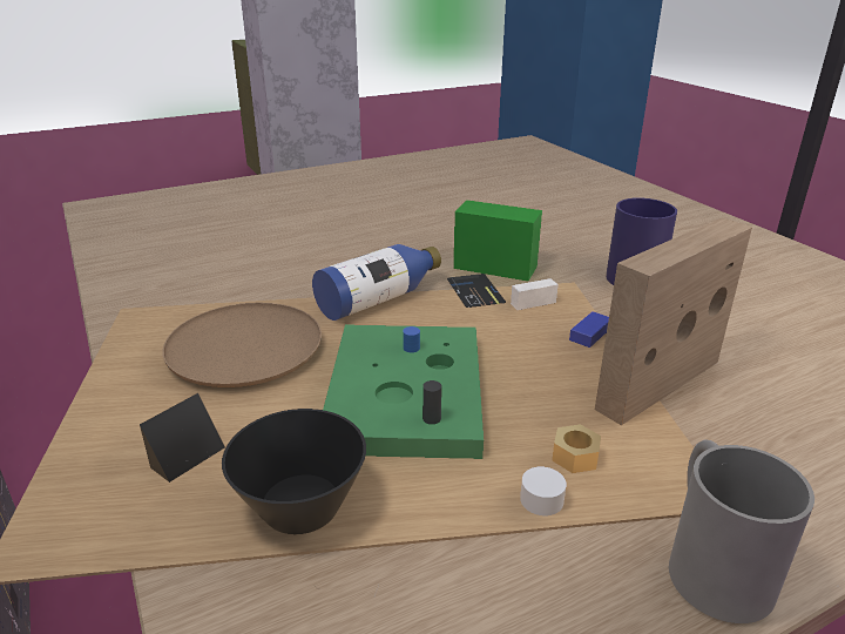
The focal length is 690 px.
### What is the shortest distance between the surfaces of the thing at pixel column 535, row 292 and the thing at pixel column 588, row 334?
5.8 centimetres

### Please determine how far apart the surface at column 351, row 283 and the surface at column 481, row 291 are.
18.4 centimetres

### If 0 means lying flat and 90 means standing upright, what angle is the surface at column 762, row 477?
90°

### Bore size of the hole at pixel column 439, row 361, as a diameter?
2.9 centimetres

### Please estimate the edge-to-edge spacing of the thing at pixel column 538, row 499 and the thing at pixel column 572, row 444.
2.7 centimetres

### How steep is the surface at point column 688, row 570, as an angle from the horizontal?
90°

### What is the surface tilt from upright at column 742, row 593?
0°

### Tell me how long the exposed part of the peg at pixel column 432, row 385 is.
3.7 centimetres

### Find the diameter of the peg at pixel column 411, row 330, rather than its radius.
1.8 centimetres

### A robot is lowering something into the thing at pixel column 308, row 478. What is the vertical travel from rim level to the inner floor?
5.2 centimetres

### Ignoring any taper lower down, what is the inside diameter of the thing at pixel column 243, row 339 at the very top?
16.8 centimetres

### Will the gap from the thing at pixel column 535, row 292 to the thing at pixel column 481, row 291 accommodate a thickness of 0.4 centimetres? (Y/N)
Y

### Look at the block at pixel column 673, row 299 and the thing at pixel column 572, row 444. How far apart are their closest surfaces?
5.0 centimetres

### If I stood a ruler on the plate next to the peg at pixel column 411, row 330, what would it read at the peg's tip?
2.1 centimetres

